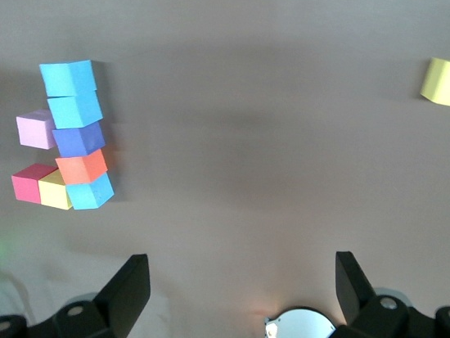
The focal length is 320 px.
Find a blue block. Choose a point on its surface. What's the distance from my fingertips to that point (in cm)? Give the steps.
Where the fingertips would meet: at (242, 258), depth ≈ 16.4 cm
Blue block: at (74, 112), depth ≈ 57.8 cm
Ahead = object depth - fingertip depth = 57.8 - 16.4 = 41.4 cm
Right of the fingertips ≈ -33.8 cm
Down from the fingertips ≈ -11.6 cm
Total distance = sqrt(ahead^2 + right^2 + down^2) = sqrt(41.4^2 + (-33.8)^2 + (-11.6)^2) = 54.7 cm
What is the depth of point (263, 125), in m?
0.60
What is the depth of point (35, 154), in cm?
72.2
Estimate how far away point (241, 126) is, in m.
0.61
